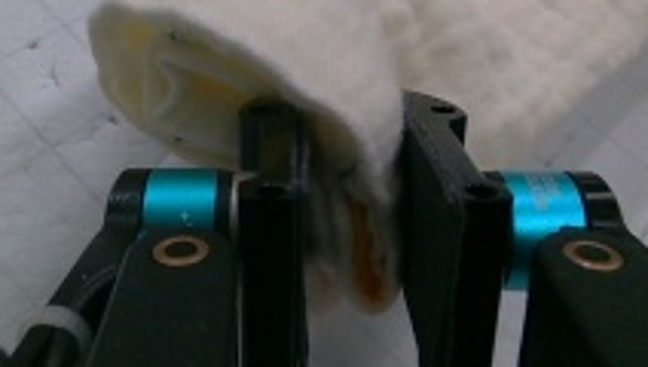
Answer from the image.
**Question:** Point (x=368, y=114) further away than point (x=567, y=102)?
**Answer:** No

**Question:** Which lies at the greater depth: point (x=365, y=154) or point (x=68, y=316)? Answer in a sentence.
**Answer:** Of point (x=365, y=154) and point (x=68, y=316), the camera is farther from point (x=365, y=154).

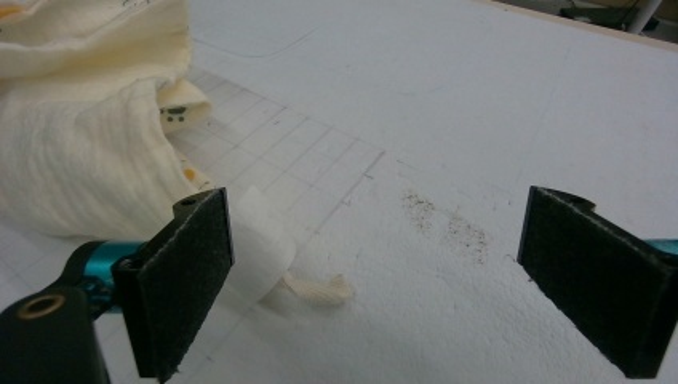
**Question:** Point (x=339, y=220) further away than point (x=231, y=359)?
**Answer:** Yes

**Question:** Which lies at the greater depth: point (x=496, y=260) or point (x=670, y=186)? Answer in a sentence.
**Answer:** Of point (x=496, y=260) and point (x=670, y=186), the camera is farther from point (x=670, y=186).

